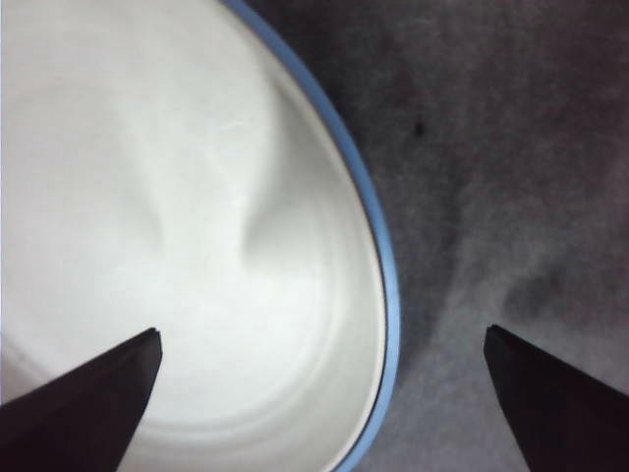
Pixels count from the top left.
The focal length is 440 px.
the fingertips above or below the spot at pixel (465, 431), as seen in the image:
above
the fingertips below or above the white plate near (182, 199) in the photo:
below
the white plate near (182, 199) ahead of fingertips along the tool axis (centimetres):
4
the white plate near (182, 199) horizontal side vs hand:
left
